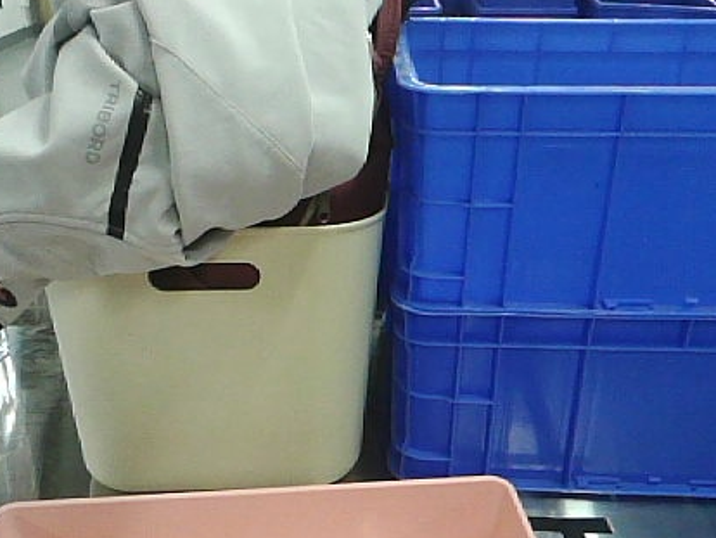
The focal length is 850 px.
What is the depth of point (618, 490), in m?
0.685
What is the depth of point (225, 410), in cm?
64.2
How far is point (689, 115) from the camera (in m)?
0.559
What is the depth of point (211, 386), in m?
0.633
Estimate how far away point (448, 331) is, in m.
0.629
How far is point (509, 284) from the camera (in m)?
0.605
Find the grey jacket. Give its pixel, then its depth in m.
(185, 85), 0.459 m
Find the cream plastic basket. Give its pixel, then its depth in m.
(246, 362), 0.626 m
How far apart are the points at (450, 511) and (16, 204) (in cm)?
32.3
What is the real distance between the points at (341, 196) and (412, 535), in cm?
23.8
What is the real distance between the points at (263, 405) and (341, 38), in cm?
26.9
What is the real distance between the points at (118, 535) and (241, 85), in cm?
28.4
